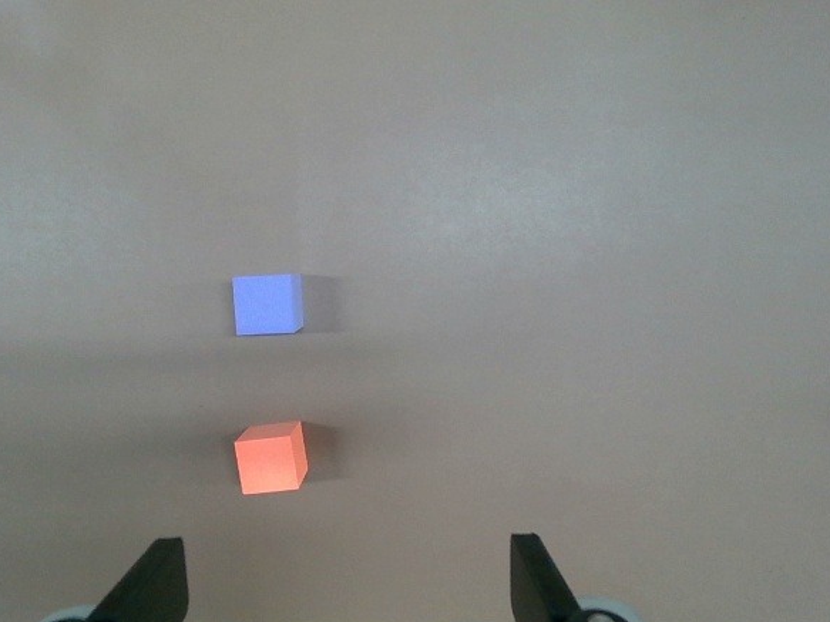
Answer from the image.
Which of the image's two halves, left or right, should you print if you want the orange block at x=272, y=463 in the print?

Left.

Sorting detections by x descending, would the orange block at x=272, y=463 come before or after an object sitting exactly at the image centre?

After.

